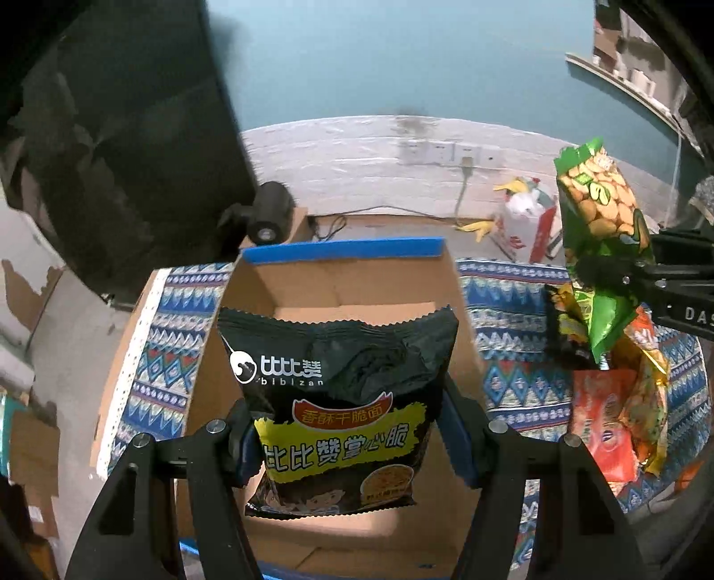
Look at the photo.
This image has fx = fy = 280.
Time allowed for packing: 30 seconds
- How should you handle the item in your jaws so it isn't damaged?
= Grip it gently so the contents aren't crushed and the wrapper doesn't burst.
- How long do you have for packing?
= 30 seconds
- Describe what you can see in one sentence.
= A black snack packet is held over an open cardboard box on a blue patterned cloth, with another gripper holding a green packet and more colourful packets lying at the right.
- From where this photo was taken, how far away is the black noodle-snack packet @ (339, 379) in centimetres? Number only.
= 7.6
- Estimate, in the real 3D scene, the distance from the blue patterned cloth @ (504, 312) to the black noodle-snack packet @ (339, 379). [centimetres] Number only.
= 31.3
- Depth to the open cardboard box @ (353, 281), please. [centimetres] Number only.
= 32.1
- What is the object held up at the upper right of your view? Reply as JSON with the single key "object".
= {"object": "green snack packet with nuts or beans pictured on it"}
- distance the open cardboard box @ (353, 281) and pixel (543, 216)
[centimetres] Number only.
= 66.3
